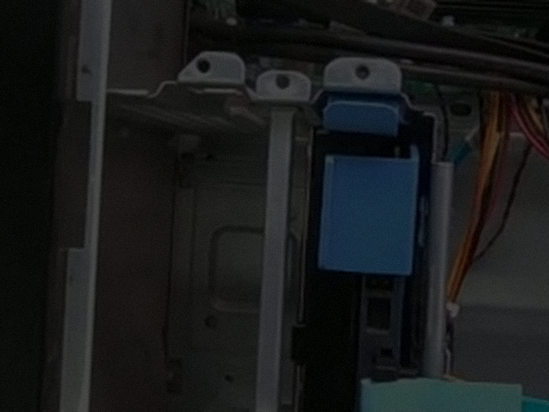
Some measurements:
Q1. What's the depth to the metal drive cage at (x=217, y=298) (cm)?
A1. Approximately 33.5 cm.

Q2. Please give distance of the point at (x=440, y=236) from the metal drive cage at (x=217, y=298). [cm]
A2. The distance is about 16.6 cm.

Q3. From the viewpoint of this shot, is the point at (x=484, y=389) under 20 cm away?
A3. Yes

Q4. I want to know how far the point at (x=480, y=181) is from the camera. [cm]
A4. Estimated at 25.4 cm.

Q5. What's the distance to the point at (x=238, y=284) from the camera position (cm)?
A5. Roughly 33.4 cm from the viewpoint.

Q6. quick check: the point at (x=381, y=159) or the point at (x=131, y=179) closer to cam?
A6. The nearer one is the point at (x=381, y=159).

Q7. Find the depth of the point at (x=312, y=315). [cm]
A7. Its depth is about 18.1 cm.

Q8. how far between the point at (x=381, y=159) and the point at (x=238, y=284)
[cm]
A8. Around 17.0 cm.

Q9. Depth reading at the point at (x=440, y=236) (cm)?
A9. Close to 18.4 cm.

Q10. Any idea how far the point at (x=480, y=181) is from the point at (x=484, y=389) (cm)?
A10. It's about 10.4 cm.

